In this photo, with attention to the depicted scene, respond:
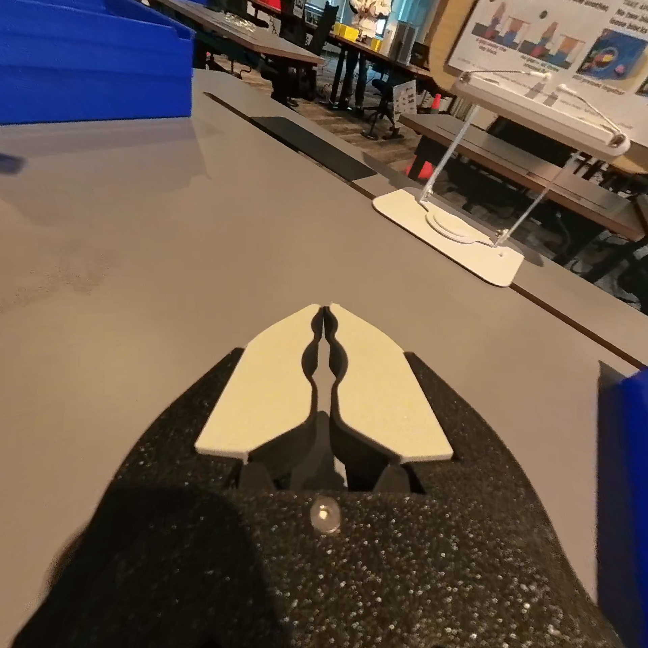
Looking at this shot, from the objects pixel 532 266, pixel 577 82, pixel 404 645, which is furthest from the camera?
pixel 532 266

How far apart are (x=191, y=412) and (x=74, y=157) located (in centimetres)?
38.0

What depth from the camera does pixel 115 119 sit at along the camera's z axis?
0.373 meters

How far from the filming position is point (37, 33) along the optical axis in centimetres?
27.1

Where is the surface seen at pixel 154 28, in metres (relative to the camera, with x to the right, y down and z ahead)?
(-0.208, -0.364, 0.335)

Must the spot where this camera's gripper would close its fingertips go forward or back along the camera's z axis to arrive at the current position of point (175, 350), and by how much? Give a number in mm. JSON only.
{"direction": "forward", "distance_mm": 41}

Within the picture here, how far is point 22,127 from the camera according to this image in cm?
30.2

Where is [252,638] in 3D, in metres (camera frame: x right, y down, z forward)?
(-0.009, 0.042, 0.036)

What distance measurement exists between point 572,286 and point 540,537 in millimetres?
512

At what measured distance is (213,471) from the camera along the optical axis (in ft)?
0.192

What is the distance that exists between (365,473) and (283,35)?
583.1 cm

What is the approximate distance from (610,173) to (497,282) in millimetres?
3841

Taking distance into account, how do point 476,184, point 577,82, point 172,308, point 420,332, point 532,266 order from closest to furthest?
point 172,308 < point 420,332 < point 577,82 < point 532,266 < point 476,184

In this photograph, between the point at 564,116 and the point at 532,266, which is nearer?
the point at 564,116

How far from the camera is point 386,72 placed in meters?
3.742

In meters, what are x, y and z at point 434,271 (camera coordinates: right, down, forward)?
(0.137, -0.065, 0.338)

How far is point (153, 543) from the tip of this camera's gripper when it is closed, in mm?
112

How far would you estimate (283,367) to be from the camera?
0.281ft

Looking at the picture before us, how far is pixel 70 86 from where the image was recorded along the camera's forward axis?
0.314 m

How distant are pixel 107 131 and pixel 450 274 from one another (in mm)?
471

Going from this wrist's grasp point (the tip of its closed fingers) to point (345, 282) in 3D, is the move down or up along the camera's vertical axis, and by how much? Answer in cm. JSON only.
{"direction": "up", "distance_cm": 3.2}

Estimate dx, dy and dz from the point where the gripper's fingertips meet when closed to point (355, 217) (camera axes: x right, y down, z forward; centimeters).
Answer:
(4.4, -13.7, 23.3)

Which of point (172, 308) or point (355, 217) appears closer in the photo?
point (172, 308)

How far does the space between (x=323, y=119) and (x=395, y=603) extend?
14.854ft

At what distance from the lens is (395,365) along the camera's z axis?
3.43 inches

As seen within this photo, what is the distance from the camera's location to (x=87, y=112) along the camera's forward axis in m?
0.342

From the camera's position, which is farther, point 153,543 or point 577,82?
point 577,82
